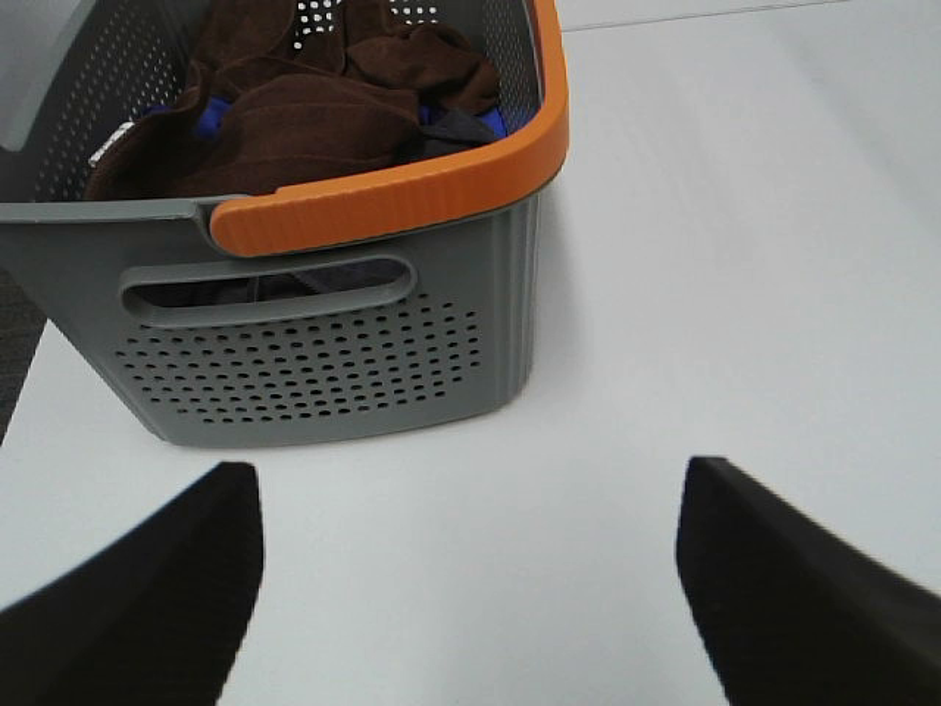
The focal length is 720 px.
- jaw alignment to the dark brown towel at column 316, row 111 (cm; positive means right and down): (-8.0, -3.7)
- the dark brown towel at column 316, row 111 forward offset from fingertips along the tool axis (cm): 32.4
